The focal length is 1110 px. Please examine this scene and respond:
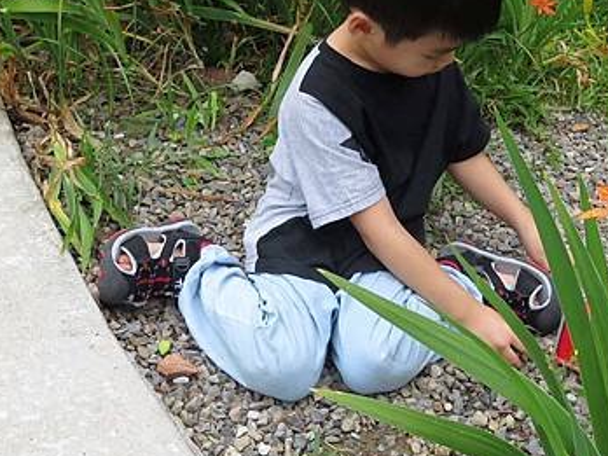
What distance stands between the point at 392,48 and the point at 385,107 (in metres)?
0.15

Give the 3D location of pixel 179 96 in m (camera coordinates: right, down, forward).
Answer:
(-0.28, -0.29, 2.51)

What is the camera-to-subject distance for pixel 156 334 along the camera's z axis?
1.93 m

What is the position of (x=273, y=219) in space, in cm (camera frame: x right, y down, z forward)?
(-5, -2, 196)

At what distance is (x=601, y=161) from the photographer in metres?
2.54

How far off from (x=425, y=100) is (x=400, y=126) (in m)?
0.07

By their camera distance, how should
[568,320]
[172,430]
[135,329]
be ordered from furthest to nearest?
[135,329], [172,430], [568,320]

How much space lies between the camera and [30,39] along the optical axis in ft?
8.43

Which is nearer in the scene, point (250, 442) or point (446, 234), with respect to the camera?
point (250, 442)

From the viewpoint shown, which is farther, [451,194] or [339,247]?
[451,194]

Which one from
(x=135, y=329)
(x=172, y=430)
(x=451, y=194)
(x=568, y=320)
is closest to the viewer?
(x=568, y=320)

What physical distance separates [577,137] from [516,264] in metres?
0.73

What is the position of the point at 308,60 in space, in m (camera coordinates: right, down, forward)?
(0.01, -0.29, 1.89)

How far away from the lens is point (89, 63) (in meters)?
2.52

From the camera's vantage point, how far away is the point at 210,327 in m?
1.86

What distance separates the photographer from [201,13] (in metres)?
2.46

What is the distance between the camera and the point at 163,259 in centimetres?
195

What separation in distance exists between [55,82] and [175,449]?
1.18 m

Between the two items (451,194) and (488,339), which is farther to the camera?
(451,194)

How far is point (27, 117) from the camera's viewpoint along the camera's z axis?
2435 millimetres

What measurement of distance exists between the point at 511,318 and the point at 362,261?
622mm

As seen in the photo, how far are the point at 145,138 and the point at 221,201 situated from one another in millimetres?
255

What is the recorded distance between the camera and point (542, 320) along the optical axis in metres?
1.98
